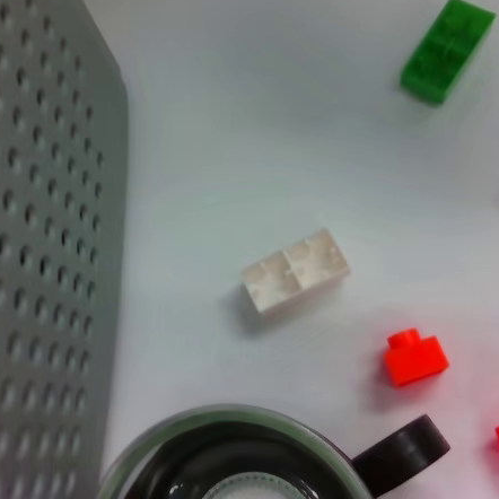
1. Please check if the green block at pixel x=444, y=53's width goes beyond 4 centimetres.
No
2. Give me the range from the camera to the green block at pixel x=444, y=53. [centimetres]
Close to 22.4 centimetres.
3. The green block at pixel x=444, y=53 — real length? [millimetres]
33 millimetres.
